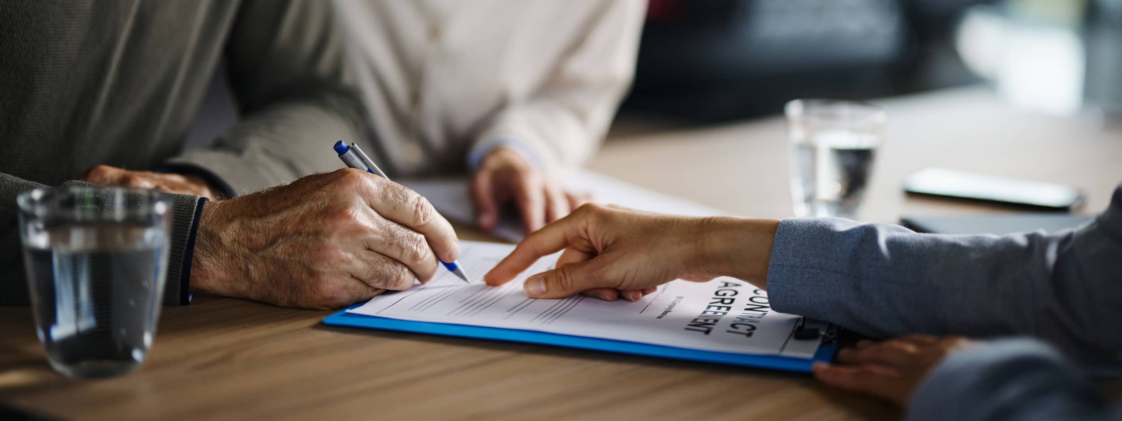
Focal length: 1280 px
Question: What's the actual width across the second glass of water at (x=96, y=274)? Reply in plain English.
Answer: The width of the second glass of water at (x=96, y=274) is 2.8in.

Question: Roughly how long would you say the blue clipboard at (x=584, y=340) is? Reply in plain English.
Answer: The estimate for the length of the blue clipboard at (x=584, y=340) is 11.3in.

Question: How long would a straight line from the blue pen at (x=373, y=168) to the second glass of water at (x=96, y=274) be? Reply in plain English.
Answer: Between the blue pen at (x=373, y=168) and the second glass of water at (x=96, y=274), the distance is 9.0in.

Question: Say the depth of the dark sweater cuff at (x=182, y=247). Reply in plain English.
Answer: The camera depth at the dark sweater cuff at (x=182, y=247) is 29.9in.

